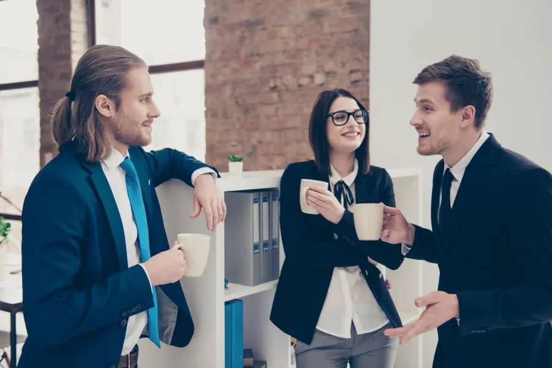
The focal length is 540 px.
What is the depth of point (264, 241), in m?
1.856
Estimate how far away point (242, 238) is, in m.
1.818
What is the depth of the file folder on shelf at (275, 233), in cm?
189.6
